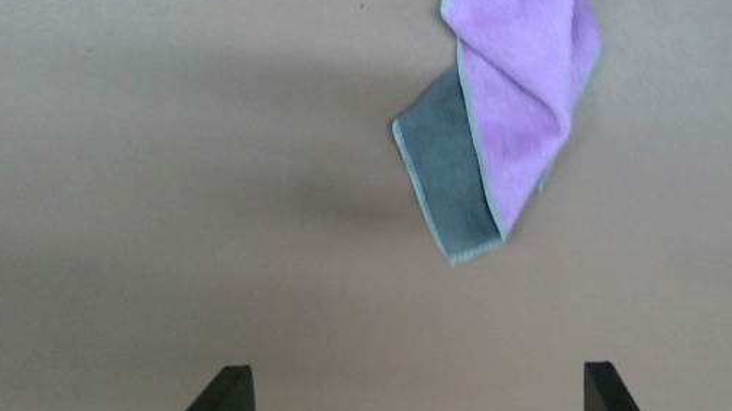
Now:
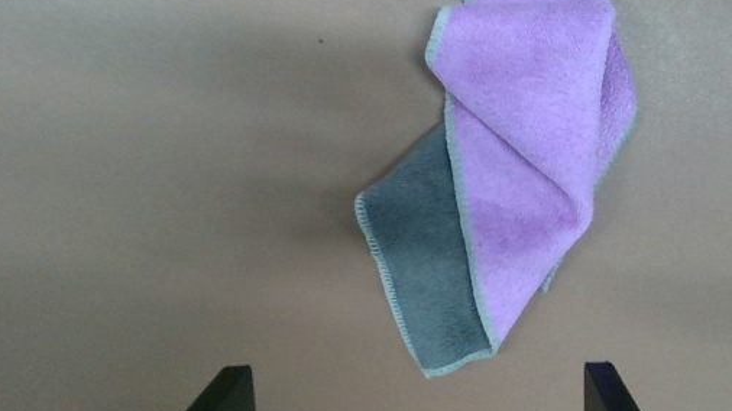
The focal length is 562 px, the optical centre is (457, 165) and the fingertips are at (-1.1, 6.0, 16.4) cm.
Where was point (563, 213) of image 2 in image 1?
[549, 125]
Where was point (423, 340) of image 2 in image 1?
[448, 234]
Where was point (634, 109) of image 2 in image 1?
[599, 44]
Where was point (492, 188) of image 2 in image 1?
[495, 110]
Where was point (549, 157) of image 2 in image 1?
[534, 79]
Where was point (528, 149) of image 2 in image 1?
[519, 73]
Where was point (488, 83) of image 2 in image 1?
[487, 26]
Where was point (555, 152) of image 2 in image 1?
[539, 75]
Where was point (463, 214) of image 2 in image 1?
[474, 131]
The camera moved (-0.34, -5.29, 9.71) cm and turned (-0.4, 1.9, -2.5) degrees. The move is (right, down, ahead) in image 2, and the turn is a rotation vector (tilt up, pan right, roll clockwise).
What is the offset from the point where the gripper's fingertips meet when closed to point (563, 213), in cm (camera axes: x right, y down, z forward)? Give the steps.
Same point in image 1: (549, 125)
Lens distortion: small
With the camera's turn undone = (549, 125) rotated by (0.4, -1.9, 2.5) degrees = (532, 125)
Parallax in y = 125 − 213 = -88 px
Pixels from centre = 125 − 165 = -40 px
Depth = (focal length × move down − pixels from centre × move ahead) ÷ parallax = (562 × (-5.29) − (-40) × 9.71) ÷ (-88) = (-2972.98 − (-388.4)) ÷ (-88) = -2584.58 ÷ (-88) = 29.4 cm
Right of the camera = (x − centre x) × depth ÷ focal length = (563 − 457) × 29.4 ÷ 562 = 5.5 cm
Down from the camera = (y − centre y) × depth ÷ focal length = (213 − 165) × 29.4 ÷ 562 = 2.5 cm
From the fingertips = (right, down, depth) − fingertips = (5.5, 2.5, 29.4) − (-1.1, 6.0, 16.4) = (6.6, -3.5, 13.0) cm
Between the fingers? no
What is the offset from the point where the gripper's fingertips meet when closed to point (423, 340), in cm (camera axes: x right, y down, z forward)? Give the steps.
Same point in image 1: (448, 234)
Lens distortion: small
With the camera's turn undone = (448, 234) rotated by (0.4, -1.9, 2.5) degrees = (426, 229)
Parallax in y = 229 − 340 = -111 px
Pixels from centre = 229 − 165 = 64 px
Depth = (focal length × move down − pixels from centre × move ahead) ÷ parallax = (562 × (-5.29) − 64 × 9.71) ÷ (-111) = (-2972.98 − 621.44) ÷ (-111) = -3594.42 ÷ (-111) = 32.4 cm
Right of the camera = (x − centre x) × depth ÷ focal length = (423 − 457) × 32.4 ÷ 562 = -2.0 cm
Down from the camera = (y − centre y) × depth ÷ focal length = (340 − 165) × 32.4 ÷ 562 = 10.1 cm
From the fingertips = (right, down, depth) − fingertips = (-2.0, 10.1, 32.4) − (-1.1, 6.0, 16.4) = (-0.9, 4.1, 16.0) cm
Between the fingers? no
